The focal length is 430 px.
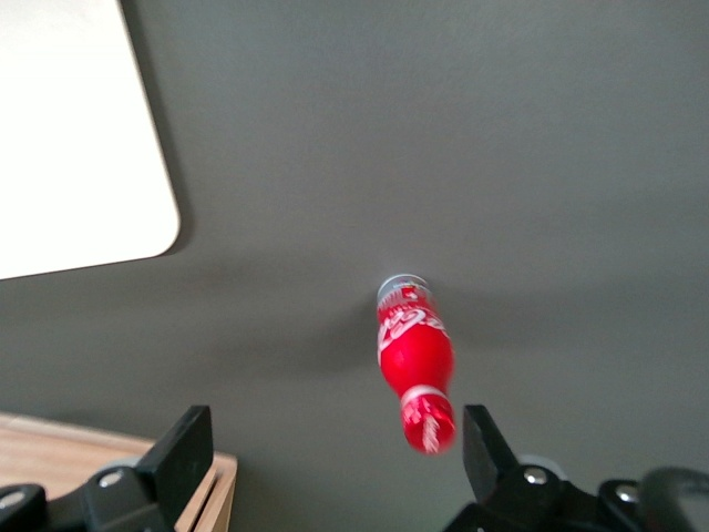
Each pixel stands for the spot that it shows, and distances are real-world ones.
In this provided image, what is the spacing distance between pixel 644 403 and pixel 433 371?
0.290 metres

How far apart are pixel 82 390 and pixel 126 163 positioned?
0.745 feet

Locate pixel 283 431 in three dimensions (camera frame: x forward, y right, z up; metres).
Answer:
(0.422, -0.076, -0.164)

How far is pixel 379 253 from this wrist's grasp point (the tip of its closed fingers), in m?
0.226

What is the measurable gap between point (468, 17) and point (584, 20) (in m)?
0.088

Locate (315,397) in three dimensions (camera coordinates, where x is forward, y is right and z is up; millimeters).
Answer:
(411, -43, -126)

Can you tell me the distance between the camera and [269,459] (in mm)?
431

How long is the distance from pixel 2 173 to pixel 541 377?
1.658ft

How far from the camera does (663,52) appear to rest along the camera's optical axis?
1.064 feet

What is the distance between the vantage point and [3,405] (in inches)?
16.27

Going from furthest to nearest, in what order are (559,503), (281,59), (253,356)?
1. (253,356)
2. (281,59)
3. (559,503)

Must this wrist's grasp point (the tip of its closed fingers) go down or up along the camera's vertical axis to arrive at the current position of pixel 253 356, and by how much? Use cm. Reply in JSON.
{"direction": "down", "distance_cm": 3.1}

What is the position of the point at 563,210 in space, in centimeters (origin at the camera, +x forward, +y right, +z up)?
(35.8, 17.2, 4.8)

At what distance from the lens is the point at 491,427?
11.7cm

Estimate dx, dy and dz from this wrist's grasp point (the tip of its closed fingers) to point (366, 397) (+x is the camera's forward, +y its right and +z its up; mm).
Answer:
(255, 16, -72)

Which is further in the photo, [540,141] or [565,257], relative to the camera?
[565,257]

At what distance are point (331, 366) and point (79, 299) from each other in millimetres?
237

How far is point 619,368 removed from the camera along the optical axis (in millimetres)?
399

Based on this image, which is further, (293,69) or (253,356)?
(253,356)

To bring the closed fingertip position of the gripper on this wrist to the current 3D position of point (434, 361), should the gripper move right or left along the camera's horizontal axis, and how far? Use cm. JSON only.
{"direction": "right", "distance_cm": 5.5}

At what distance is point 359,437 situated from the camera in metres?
0.423

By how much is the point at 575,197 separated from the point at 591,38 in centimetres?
12.1

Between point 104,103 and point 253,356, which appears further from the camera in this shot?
point 253,356

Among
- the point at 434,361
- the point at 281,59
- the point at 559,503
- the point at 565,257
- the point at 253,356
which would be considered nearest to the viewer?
the point at 559,503

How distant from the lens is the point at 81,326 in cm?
39.1

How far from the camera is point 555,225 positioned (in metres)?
0.362

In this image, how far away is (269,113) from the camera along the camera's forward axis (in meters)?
0.339
